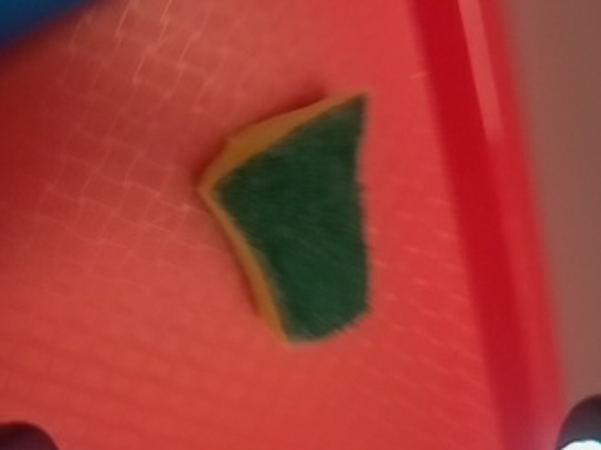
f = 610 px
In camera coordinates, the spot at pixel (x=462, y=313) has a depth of 21.8 cm.
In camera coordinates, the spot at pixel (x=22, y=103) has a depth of 15.2 cm.
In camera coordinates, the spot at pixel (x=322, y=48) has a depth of 17.7 cm.
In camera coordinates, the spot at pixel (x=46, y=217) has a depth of 16.0 cm.
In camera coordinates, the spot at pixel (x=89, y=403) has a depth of 17.6 cm.
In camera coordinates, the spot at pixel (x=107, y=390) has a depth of 17.7 cm.
